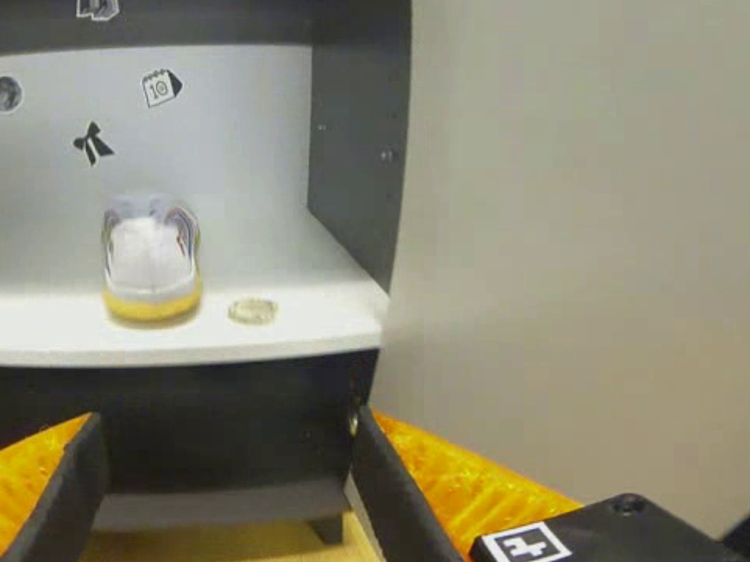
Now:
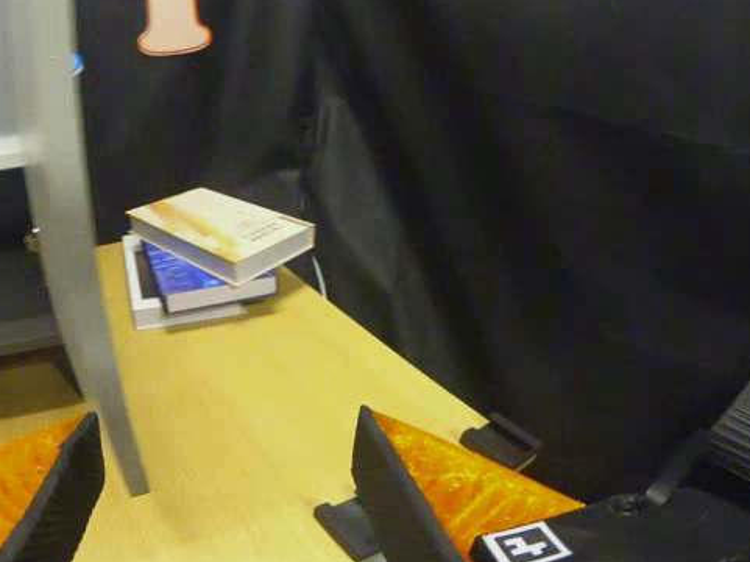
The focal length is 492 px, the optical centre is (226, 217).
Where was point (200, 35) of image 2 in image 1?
hidden
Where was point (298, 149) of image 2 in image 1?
hidden
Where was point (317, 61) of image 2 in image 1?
hidden
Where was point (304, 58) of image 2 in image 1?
hidden
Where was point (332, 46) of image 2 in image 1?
hidden
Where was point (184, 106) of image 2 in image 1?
hidden
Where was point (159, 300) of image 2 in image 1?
hidden
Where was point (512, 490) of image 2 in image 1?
on the gripper
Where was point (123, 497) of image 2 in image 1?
out of view
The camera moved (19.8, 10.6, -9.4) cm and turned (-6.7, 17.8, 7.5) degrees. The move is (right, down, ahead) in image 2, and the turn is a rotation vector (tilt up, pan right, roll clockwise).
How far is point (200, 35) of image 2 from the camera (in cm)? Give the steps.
Match in image 1: hidden, so can't triangulate
Depth by eye ~ 98.9 cm
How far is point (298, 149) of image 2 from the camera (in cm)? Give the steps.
Match in image 1: hidden, so can't triangulate
Depth by eye ~ 115.3 cm
